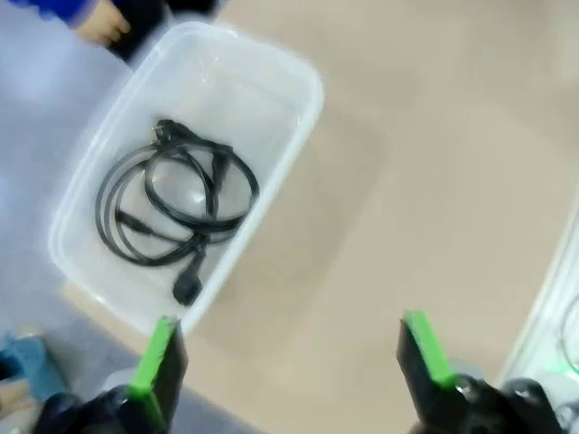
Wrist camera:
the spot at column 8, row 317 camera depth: 56.9 inches.
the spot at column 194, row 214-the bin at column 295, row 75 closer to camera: The bin at column 295, row 75.
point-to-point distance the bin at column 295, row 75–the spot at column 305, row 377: 14.2 inches.
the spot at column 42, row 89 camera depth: 61.1 inches.
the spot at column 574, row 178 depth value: 18.2 inches.
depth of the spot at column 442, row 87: 19.4 inches.
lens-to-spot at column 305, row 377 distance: 18.2 inches.
